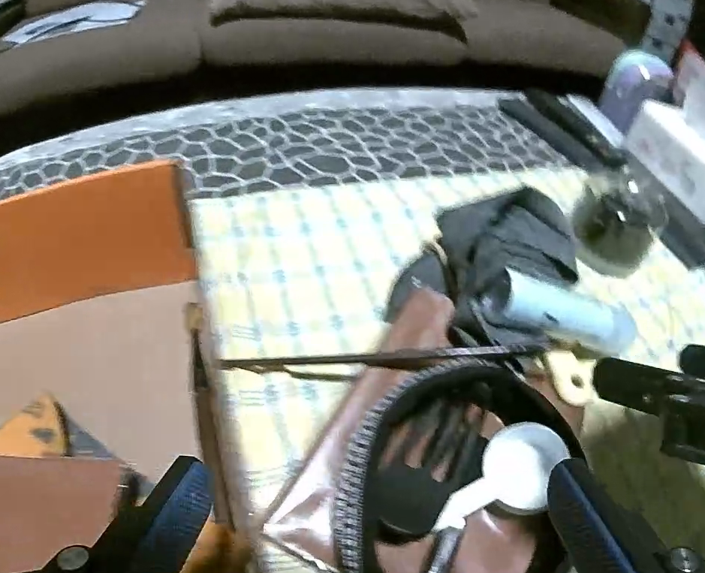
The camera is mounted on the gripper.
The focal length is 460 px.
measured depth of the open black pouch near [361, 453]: 7.6 inches
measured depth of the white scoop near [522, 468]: 8.4 inches
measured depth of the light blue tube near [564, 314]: 10.3 inches
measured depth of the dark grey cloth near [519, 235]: 12.4 inches
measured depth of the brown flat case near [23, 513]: 6.0 inches
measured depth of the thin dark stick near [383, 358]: 10.0 inches
